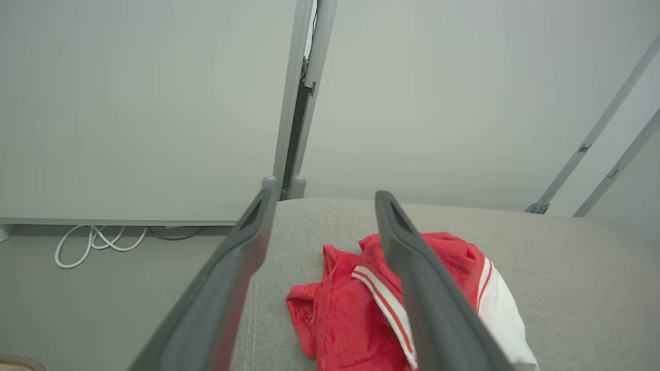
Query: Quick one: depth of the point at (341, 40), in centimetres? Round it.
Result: 54
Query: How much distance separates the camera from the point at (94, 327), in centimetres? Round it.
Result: 49
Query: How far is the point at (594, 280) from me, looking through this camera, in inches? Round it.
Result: 15
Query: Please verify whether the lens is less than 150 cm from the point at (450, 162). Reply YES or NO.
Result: YES.
